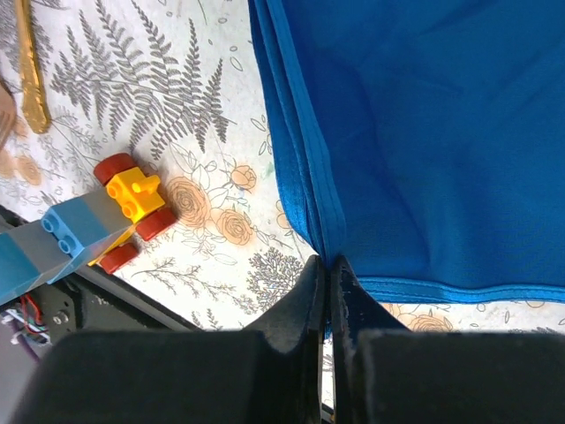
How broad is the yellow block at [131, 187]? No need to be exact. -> Just about 3cm.
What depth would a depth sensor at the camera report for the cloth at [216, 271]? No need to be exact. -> The cloth at [216, 271] sits about 29cm away.
